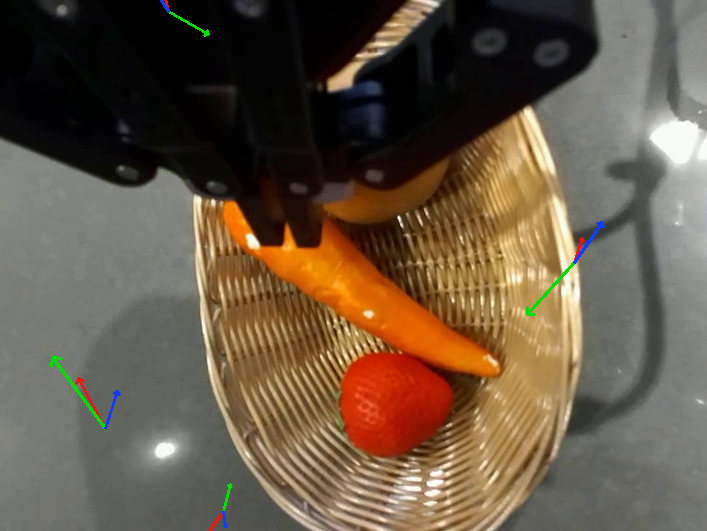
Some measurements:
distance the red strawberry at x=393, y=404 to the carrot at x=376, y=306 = 4.2 centimetres
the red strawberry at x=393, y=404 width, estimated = 4.7 centimetres
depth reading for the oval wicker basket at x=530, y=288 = 21.7 centimetres
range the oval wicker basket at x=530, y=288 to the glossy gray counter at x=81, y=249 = 29.5 centimetres
